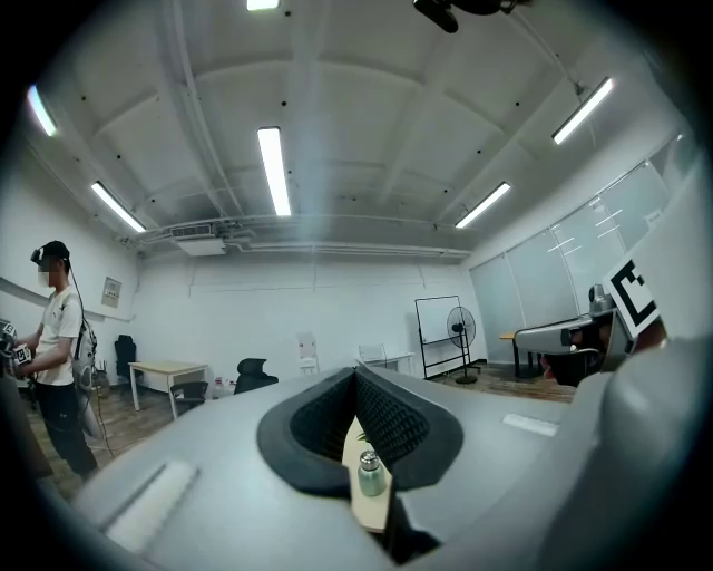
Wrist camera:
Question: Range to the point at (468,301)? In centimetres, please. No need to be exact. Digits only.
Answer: 385

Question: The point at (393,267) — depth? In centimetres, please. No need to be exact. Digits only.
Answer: 360

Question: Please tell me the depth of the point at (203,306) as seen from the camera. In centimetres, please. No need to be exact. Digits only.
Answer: 247

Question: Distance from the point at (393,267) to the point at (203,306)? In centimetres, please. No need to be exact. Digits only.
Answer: 390

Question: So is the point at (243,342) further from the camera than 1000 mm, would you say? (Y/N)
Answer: Y

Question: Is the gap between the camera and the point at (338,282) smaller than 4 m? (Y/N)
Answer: Y

